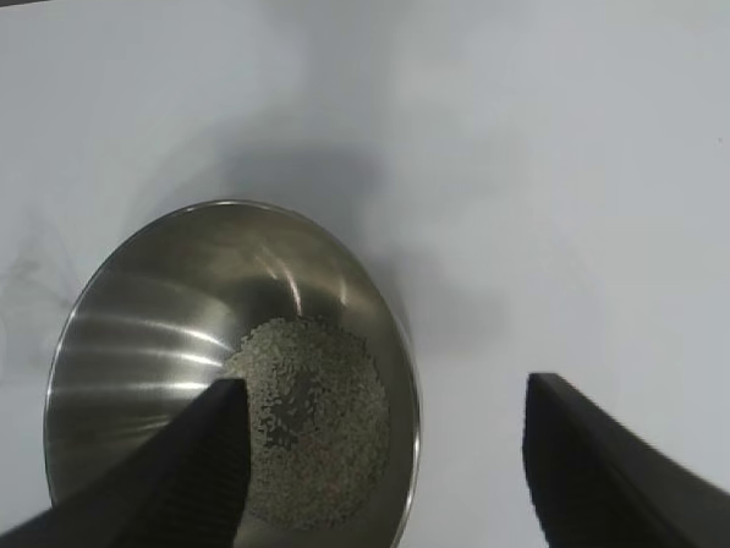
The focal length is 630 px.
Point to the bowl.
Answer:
[225, 373]

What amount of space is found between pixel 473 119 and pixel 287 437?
0.694 feet

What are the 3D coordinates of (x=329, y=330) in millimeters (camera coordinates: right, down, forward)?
(-20, 32, 352)

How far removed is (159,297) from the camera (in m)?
0.339

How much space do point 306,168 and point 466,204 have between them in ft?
0.350

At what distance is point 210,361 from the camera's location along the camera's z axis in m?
0.363

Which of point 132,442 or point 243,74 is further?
point 243,74

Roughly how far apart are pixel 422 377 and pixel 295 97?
20.0cm

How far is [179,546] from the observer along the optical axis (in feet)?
0.278

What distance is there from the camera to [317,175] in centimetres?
39.3

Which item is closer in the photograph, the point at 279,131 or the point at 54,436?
the point at 54,436

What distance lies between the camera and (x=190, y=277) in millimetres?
342

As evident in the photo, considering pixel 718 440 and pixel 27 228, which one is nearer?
pixel 718 440

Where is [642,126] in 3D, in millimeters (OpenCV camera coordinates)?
(149, -79, 336)

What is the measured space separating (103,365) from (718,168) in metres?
0.331

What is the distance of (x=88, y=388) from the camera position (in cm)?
32.1

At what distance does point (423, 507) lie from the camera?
33.2 cm

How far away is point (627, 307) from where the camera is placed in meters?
0.320
